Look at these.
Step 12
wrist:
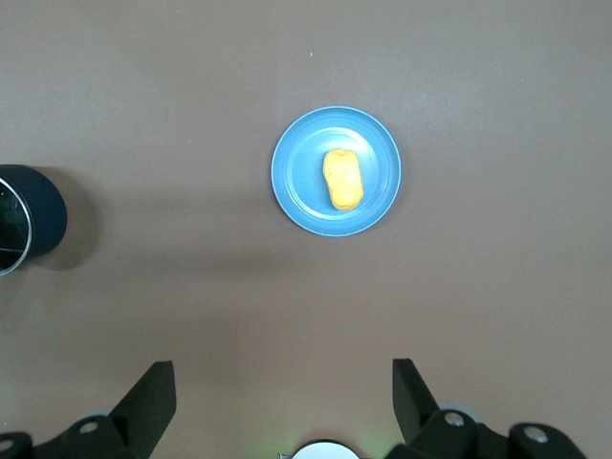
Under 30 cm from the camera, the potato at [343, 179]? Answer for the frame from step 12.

No

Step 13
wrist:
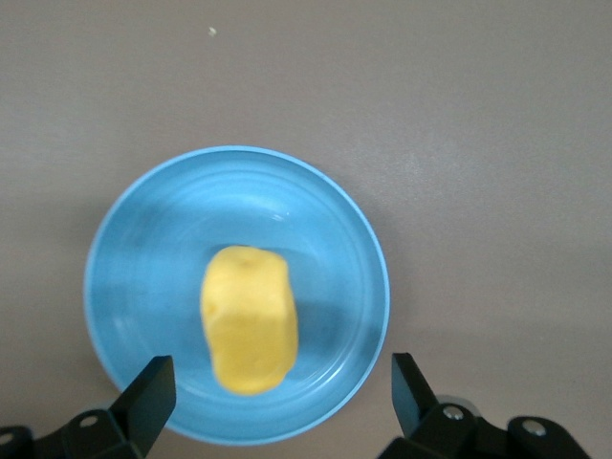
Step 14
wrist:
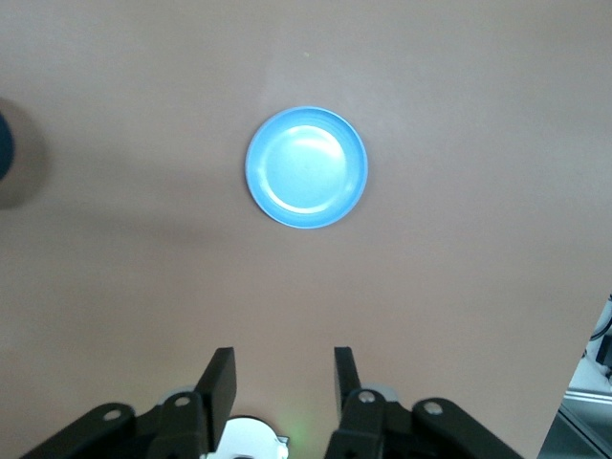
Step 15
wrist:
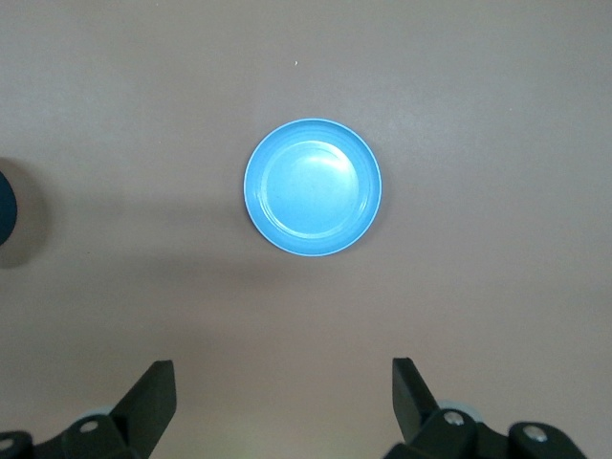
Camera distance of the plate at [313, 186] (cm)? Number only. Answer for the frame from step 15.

54.7

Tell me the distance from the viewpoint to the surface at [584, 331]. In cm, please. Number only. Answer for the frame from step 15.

58.1

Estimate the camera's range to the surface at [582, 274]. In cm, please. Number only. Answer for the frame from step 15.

56.5

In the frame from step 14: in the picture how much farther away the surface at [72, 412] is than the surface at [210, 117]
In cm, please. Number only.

10.8

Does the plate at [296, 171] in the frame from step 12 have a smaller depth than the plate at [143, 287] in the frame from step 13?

No

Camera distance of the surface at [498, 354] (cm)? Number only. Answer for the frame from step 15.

59.1

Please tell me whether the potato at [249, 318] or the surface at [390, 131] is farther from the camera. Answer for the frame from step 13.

surface at [390, 131]

